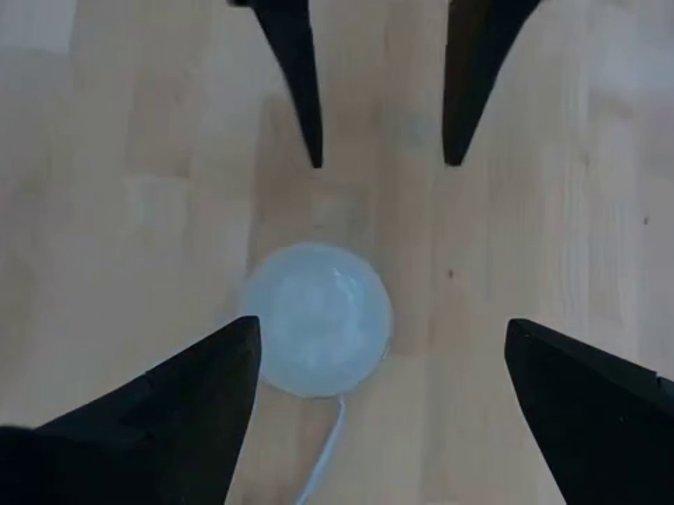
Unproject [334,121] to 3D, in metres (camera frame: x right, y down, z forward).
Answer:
(-0.002, -0.094, 0.328)

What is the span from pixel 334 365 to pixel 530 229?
236 millimetres

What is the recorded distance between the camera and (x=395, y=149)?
33.3cm

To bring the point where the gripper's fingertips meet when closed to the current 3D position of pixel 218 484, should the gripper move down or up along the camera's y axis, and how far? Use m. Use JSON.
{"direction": "down", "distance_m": 0.022}

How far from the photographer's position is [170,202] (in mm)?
302

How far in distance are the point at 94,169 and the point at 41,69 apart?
7.5cm

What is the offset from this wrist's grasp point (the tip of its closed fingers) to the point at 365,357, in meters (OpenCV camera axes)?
(-0.001, 0.020, 0.062)

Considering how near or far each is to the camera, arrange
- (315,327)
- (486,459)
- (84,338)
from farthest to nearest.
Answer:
(486,459)
(84,338)
(315,327)

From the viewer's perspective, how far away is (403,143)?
0.334m

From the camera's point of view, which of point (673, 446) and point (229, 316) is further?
point (229, 316)

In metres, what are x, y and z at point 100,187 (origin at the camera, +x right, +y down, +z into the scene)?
(-0.153, -0.042, 0.296)

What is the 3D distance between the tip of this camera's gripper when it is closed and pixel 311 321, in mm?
63

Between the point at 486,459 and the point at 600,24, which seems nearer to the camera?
the point at 486,459

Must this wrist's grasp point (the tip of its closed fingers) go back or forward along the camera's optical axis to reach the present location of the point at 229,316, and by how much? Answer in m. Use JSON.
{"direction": "forward", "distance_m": 0.191}

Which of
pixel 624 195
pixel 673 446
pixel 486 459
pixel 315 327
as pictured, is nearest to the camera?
pixel 673 446

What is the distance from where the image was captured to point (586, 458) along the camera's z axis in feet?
0.254

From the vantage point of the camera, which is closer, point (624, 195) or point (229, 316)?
point (229, 316)

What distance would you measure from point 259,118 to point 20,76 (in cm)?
15.4

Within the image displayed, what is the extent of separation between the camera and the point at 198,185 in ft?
1.004

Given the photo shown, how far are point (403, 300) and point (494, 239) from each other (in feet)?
0.277

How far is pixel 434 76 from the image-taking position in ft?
1.131

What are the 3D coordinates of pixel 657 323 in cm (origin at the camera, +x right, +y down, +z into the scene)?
(25.2, 5.6, 35.4)

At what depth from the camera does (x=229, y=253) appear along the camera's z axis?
305mm

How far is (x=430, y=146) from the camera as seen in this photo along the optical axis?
0.338 metres

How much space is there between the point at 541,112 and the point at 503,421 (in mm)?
237

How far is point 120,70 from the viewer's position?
0.306 metres
